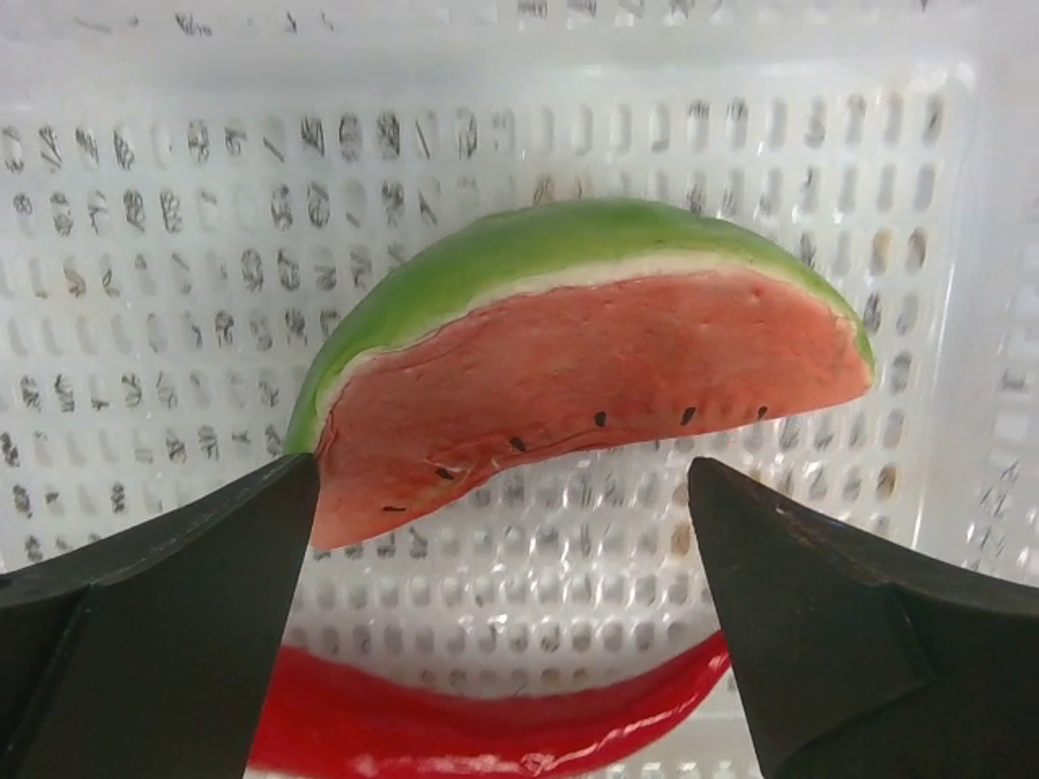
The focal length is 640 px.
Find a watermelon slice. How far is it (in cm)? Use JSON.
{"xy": [557, 328], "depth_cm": 12.5}
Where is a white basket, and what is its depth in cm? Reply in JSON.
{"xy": [224, 166], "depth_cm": 16.1}
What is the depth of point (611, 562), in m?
0.188
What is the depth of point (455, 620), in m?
0.194
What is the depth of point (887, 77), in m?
0.153
